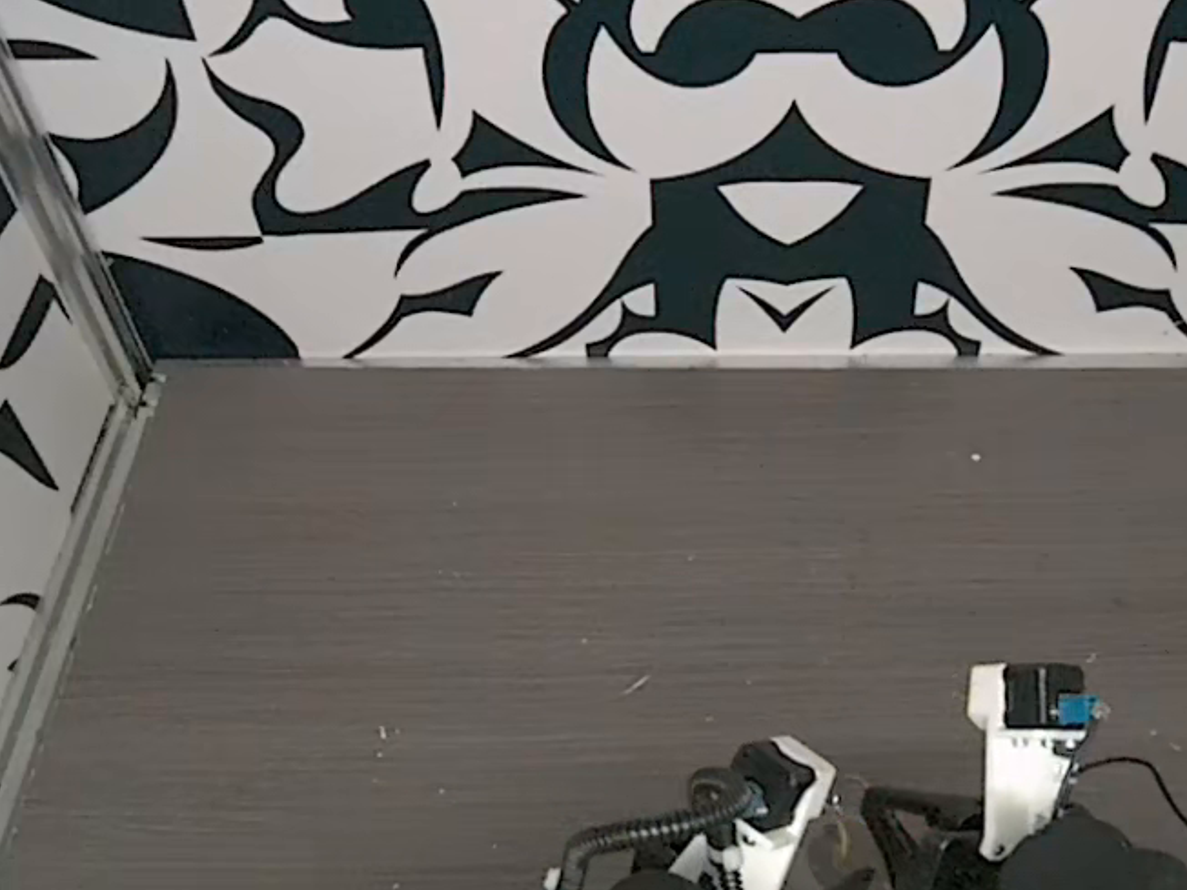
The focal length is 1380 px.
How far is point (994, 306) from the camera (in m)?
1.24
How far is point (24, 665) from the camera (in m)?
1.09
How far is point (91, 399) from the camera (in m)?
1.25
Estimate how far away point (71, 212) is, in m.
1.14
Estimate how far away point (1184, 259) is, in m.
1.20
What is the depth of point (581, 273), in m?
1.20
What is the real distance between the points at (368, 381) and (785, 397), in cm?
37.8
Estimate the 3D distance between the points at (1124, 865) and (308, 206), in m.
0.89
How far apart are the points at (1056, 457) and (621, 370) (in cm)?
39.7
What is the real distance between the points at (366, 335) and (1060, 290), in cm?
62.5
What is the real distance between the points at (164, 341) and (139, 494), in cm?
16.1
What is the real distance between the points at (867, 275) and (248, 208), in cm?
52.7
